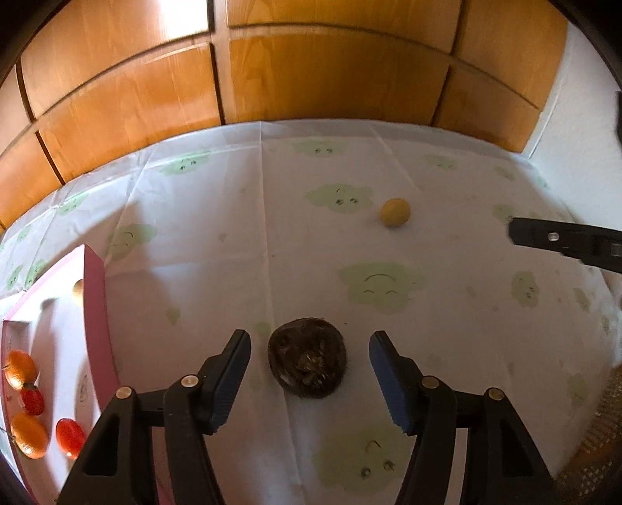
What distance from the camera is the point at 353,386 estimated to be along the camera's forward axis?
0.13 m

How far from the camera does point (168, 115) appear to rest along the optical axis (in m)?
0.26

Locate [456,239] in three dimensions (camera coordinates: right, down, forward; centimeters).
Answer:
(14.4, -3.1, 20.1)

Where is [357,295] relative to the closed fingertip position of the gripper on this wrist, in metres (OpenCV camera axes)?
(0.034, -0.018, 0.033)

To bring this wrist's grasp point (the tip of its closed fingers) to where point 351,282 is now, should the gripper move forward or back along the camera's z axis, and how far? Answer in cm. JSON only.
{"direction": "forward", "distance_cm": 3.9}

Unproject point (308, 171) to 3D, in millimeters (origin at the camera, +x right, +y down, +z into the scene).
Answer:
(-1, -105, 235)

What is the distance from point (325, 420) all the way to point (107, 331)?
0.542 feet

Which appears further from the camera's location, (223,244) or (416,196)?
(416,196)

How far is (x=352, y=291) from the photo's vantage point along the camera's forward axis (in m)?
0.17

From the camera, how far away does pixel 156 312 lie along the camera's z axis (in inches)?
5.64

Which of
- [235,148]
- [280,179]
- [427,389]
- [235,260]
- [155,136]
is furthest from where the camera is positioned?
[155,136]

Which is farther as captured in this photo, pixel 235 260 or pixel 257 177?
pixel 257 177

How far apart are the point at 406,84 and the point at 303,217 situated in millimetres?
326

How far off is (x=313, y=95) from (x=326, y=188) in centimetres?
20.2

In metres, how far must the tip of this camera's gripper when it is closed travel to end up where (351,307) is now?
0.04

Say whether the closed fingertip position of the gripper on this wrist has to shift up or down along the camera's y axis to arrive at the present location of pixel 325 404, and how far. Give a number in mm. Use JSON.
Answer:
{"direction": "down", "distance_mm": 42}

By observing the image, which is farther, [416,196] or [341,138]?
[341,138]

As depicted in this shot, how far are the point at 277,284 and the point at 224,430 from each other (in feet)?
0.34

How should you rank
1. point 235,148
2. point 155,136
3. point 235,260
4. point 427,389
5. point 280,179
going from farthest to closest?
point 155,136, point 235,148, point 280,179, point 235,260, point 427,389

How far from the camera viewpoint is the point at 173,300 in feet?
0.49

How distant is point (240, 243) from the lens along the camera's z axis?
0.18m

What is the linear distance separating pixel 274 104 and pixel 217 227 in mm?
245

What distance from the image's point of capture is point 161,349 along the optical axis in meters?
0.13

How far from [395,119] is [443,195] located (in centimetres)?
21.3

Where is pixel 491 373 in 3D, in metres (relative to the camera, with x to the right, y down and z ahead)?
(0.141, 0.079, 0.131)

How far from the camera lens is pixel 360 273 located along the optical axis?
174mm

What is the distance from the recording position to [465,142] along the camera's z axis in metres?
0.34
